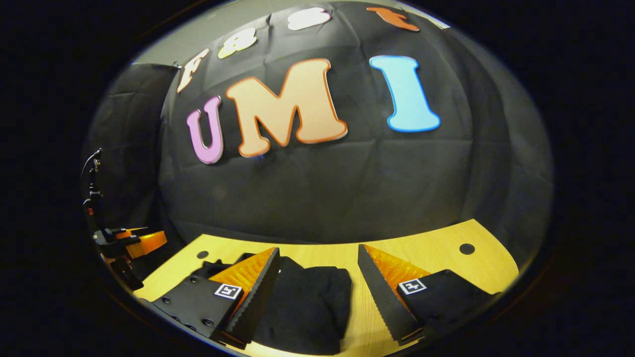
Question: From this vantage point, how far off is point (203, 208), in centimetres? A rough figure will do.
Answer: 65 cm, roughly.

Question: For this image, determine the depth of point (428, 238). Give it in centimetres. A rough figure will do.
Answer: Its depth is about 36 cm.

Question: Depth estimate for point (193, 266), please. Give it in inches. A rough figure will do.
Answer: I'd estimate 14 in.

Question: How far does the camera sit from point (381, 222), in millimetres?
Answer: 450 mm, roughly.

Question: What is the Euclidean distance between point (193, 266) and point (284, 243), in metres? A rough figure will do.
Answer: Around 0.36 m.

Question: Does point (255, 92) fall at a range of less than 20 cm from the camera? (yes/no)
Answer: no

